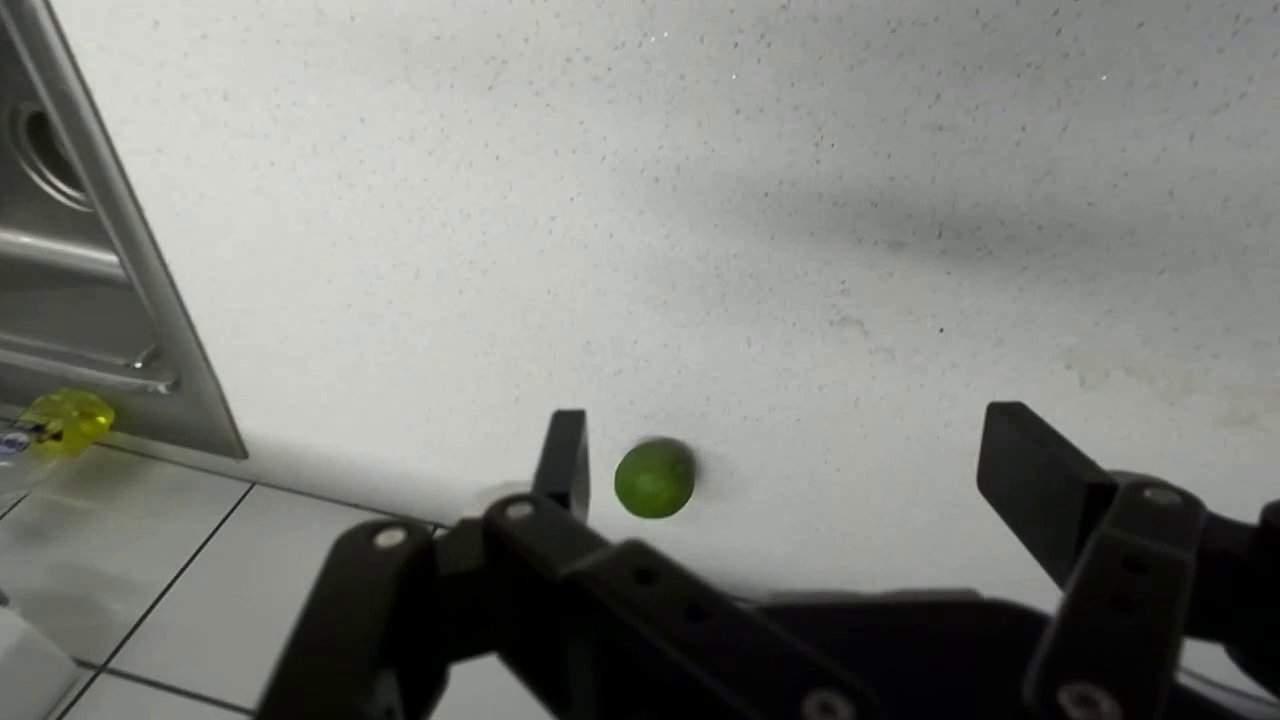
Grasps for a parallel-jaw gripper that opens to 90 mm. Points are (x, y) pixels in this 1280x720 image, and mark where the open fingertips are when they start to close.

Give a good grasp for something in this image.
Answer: [[612, 462], [700, 480]]

